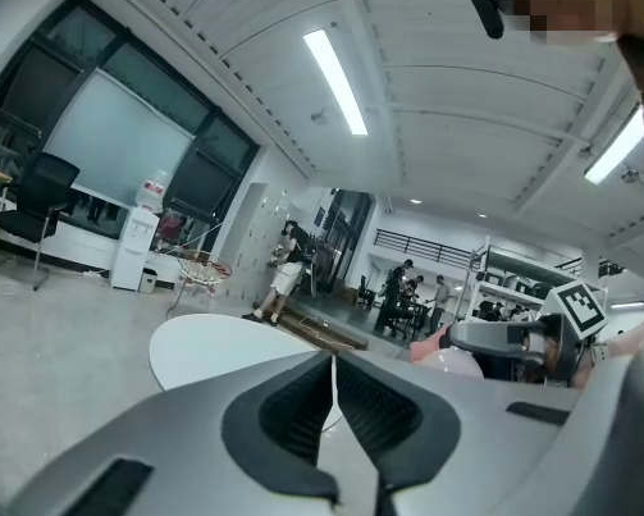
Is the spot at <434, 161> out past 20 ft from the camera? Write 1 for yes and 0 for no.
0

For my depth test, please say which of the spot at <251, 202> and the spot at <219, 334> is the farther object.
spot at <251, 202>

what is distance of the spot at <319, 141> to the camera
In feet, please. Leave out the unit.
9.5

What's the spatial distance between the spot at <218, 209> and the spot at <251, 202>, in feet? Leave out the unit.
2.2

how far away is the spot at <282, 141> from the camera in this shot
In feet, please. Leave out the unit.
9.8

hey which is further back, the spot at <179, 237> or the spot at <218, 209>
spot at <218, 209>

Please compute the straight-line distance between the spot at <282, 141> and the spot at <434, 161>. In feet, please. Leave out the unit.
8.0

